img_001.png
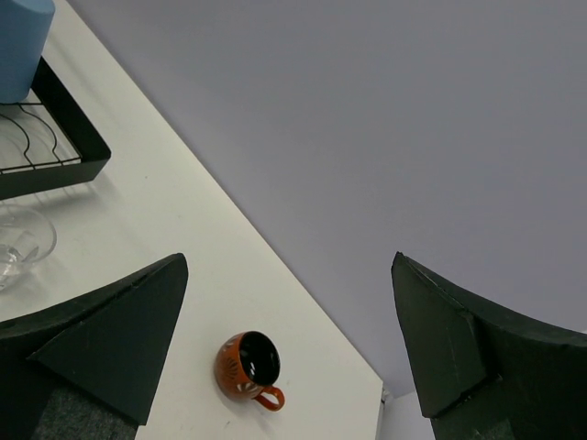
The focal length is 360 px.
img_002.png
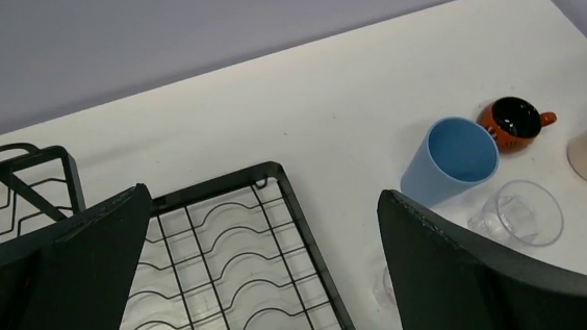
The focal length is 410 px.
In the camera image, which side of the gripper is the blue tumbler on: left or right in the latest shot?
right
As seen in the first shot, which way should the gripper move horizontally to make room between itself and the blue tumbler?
right
